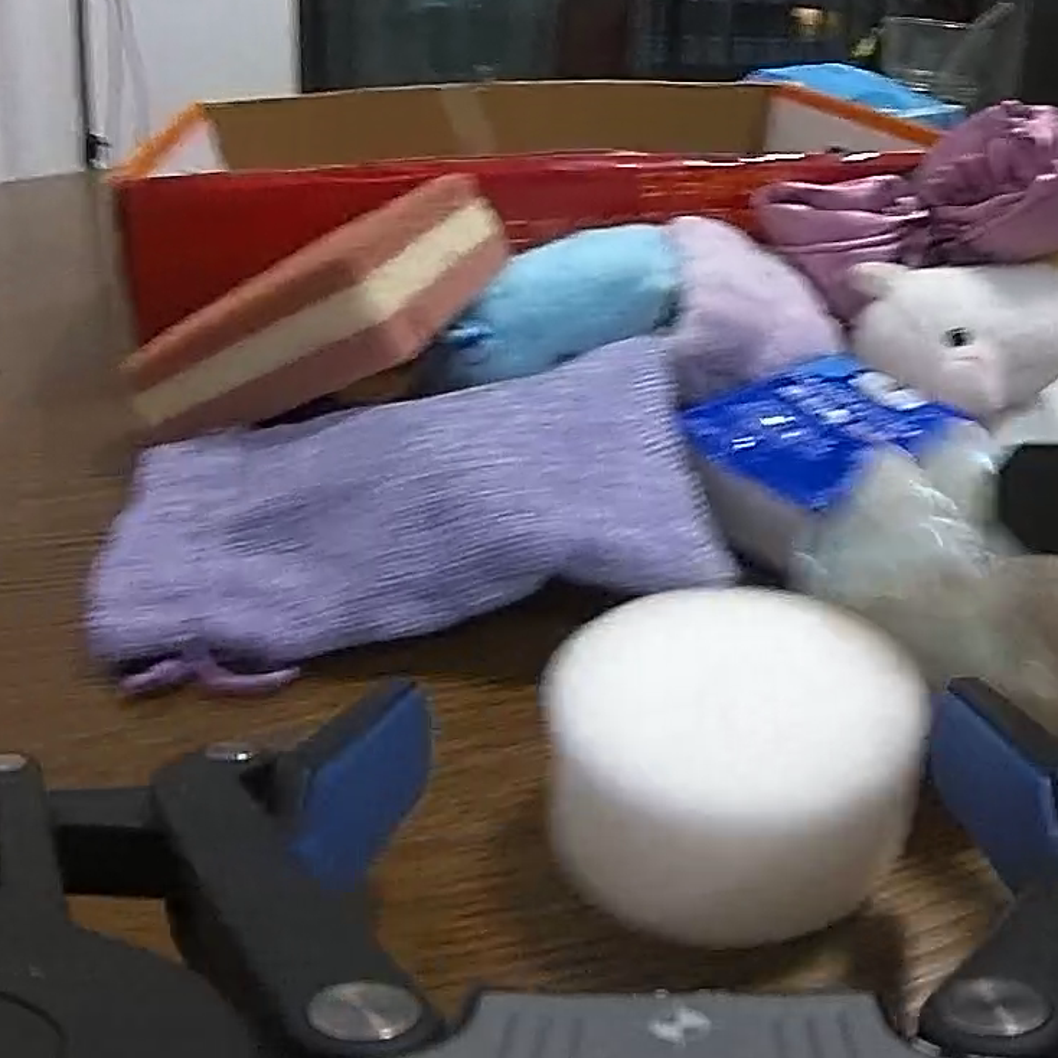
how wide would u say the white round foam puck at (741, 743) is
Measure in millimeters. 50 millimeters.
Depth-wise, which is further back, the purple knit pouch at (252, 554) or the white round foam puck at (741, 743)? The purple knit pouch.
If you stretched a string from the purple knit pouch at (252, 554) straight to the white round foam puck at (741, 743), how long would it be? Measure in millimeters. 129 millimeters.
